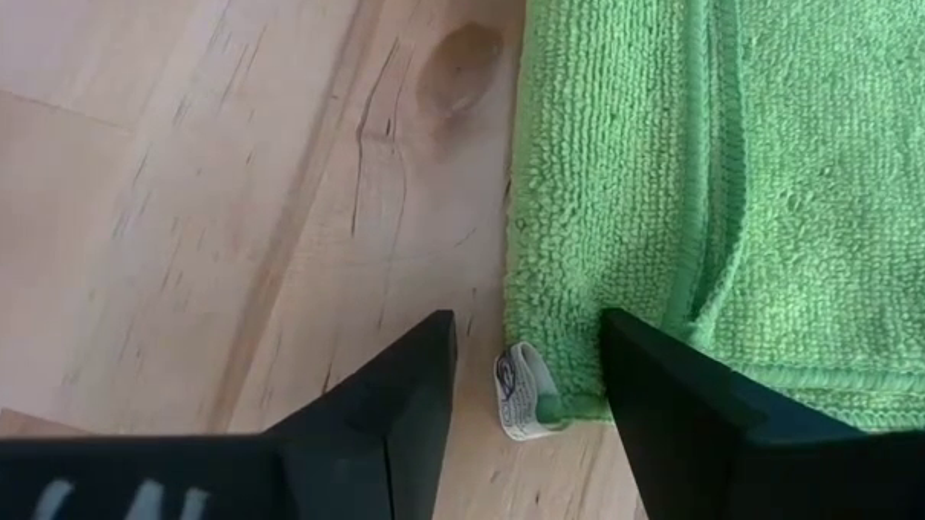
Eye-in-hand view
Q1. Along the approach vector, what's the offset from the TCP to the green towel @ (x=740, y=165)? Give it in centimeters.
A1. Roughly 1.8 cm.

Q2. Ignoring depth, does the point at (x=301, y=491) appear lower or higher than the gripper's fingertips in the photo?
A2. Lower.

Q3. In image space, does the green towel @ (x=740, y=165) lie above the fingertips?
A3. Yes.

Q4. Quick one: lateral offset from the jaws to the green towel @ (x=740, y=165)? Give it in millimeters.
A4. 49 mm to the right.

